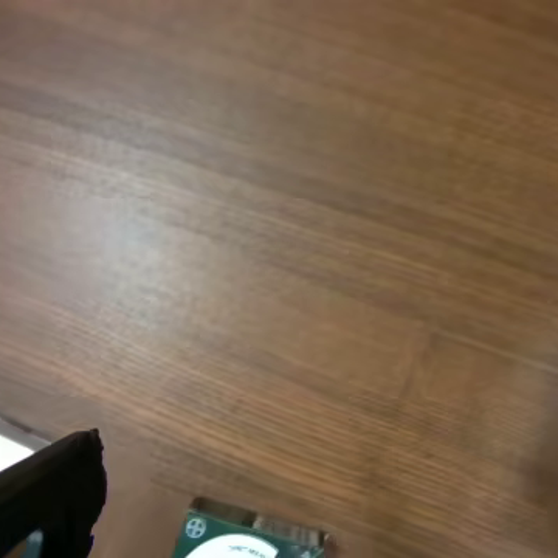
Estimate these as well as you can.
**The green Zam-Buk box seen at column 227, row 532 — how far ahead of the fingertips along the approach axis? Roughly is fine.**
approx. 3 inches

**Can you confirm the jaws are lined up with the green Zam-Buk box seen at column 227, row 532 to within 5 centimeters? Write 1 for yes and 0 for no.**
0

